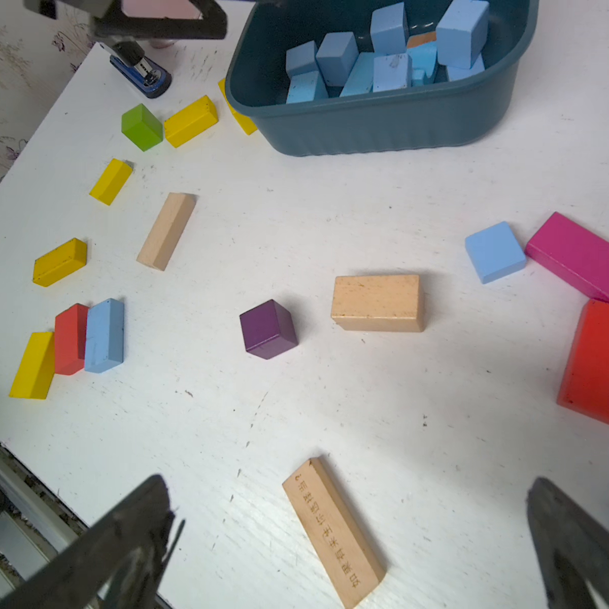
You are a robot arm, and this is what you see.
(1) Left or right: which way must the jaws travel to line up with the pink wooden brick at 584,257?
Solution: right
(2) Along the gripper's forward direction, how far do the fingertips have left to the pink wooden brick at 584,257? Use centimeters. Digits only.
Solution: 13.9
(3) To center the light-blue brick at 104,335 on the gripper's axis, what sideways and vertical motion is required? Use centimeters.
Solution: left 22.7 and down 7.7
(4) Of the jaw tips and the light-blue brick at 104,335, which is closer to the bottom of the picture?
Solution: the jaw tips
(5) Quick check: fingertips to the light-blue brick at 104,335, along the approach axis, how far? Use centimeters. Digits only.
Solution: 20.4
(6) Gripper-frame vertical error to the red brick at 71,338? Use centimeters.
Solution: down 8.7
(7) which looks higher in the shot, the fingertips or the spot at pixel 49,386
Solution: the spot at pixel 49,386
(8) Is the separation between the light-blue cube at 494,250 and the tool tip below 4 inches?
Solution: no
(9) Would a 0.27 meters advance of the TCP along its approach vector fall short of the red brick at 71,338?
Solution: no
